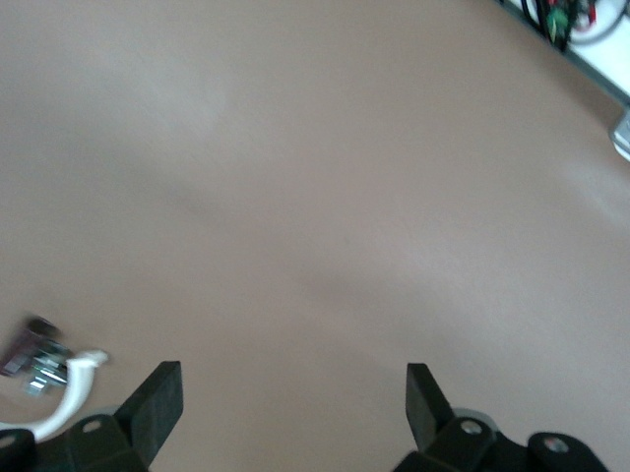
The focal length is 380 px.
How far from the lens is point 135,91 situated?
40.5 centimetres

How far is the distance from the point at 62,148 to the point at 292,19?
285 millimetres

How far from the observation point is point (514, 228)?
0.447m

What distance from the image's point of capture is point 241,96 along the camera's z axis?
1.353 ft

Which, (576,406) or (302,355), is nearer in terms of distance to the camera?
(302,355)

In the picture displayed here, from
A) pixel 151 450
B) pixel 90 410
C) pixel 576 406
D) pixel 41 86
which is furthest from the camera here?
pixel 576 406

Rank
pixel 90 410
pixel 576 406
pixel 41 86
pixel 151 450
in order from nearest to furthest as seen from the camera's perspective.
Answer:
pixel 151 450, pixel 41 86, pixel 90 410, pixel 576 406

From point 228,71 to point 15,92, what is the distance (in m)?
0.224

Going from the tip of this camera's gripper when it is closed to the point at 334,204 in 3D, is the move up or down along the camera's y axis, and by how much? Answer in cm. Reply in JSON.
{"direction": "up", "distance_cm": 10.3}

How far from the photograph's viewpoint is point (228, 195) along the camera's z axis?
42.3 cm

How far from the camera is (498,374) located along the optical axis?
0.466 m

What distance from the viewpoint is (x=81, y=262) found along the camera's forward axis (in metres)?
0.422

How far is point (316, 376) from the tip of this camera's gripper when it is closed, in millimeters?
305

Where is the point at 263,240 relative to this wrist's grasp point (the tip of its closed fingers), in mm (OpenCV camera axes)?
(-51, -62, 267)

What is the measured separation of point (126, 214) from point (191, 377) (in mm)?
200

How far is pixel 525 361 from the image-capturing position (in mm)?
466

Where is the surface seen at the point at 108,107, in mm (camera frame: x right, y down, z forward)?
(-224, -142, 406)

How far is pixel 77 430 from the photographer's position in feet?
0.336

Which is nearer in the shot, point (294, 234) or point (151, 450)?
point (151, 450)

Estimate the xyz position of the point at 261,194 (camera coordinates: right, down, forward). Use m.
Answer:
(-0.063, -0.051, 0.425)

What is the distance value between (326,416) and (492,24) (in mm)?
491

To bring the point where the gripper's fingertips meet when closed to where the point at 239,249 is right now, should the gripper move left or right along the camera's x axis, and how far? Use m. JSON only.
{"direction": "left", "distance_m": 0.078}

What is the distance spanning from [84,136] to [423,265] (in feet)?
1.321

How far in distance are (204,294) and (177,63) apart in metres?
0.253

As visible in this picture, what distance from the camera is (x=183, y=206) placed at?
42.2 centimetres

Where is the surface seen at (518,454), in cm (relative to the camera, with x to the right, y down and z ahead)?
(5.3, 5.7, 10.1)

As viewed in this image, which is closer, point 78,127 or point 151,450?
point 151,450
